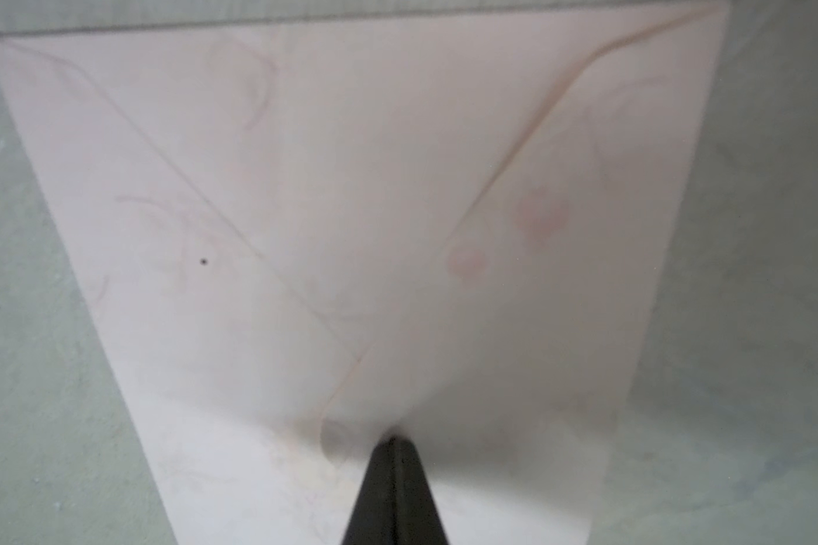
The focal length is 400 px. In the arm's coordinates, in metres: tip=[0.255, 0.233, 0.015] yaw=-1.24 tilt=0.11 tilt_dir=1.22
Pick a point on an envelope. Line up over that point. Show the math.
Envelope: pixel (363, 213)
Where the gripper would land: (391, 454)
Error right in the picture ≈ -0.005 m
Error up in the picture ≈ 0.060 m
Picture right, in the arm's axes = (cos(yaw), sin(yaw)) = (cos(-1.24), sin(-1.24)) = (0.325, -0.946)
Picture up, in the arm's axes = (-sin(yaw), cos(yaw)) = (0.946, 0.325)
Move = error right × picture right + error up × picture up = -0.005 × (0.325, -0.946) + 0.060 × (0.946, 0.325) = (0.055, 0.024) m
Goal = tip + move = (0.255, 0.233) + (0.055, 0.024) = (0.310, 0.257) m
Length of the move = √(0.055² + 0.024²) = 0.060 m
Lined up before the move (within 0.02 m)? 0.060 ≥ 0.02, so no
